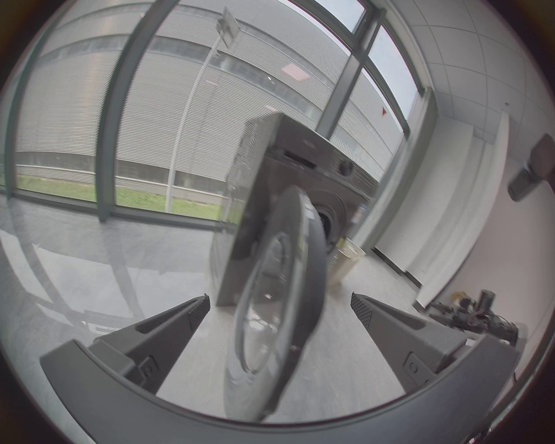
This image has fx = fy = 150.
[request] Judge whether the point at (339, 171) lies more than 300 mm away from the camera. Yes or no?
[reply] yes
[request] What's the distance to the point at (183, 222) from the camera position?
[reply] 104.3 cm from the camera.
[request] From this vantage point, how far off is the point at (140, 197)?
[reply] The point at (140, 197) sits about 86.2 cm away.
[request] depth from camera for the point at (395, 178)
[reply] 169.5 cm, roughly.
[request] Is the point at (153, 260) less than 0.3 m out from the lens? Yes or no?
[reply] no
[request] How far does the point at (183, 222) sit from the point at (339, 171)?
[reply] That's roughly 110.5 cm.
